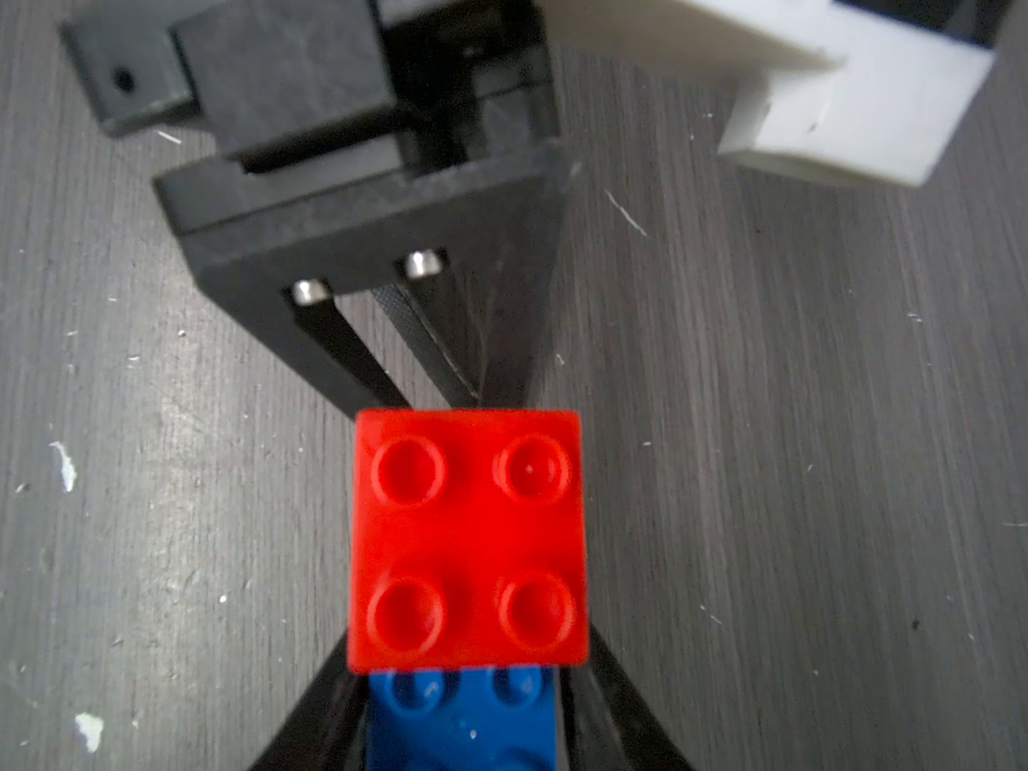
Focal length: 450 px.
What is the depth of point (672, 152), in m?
0.183
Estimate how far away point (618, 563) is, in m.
0.156
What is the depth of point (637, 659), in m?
0.152
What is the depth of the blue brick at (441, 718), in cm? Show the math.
Physical span ≈ 3.0 cm
Endpoints: (369, 718), (555, 718)
Apparent span = 555 − 369 = 186 px
Depth = focal length × physical span / apparent span = 450 × 3.0 / 186 = 7.3 cm
